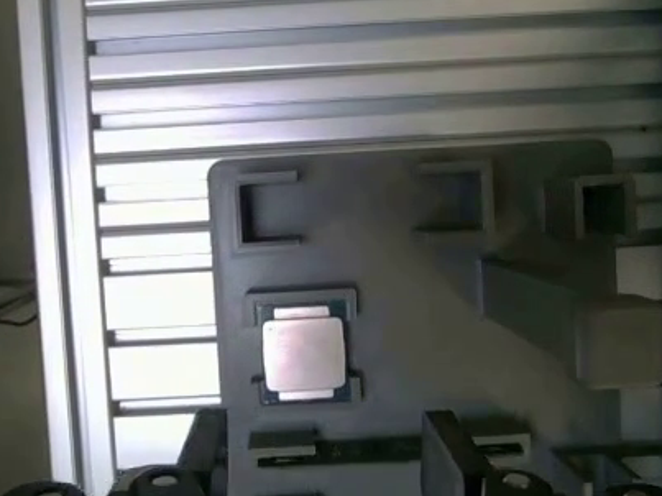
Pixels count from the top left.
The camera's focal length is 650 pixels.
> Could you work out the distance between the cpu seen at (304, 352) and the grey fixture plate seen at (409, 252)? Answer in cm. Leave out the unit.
7.7
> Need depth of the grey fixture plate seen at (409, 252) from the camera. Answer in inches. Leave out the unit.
13.7
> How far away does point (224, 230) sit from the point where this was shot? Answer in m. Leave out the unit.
0.340
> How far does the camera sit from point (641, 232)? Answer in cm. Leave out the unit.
36.7
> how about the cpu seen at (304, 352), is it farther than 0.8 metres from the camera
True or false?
false
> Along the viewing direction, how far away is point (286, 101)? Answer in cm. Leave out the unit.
34.4
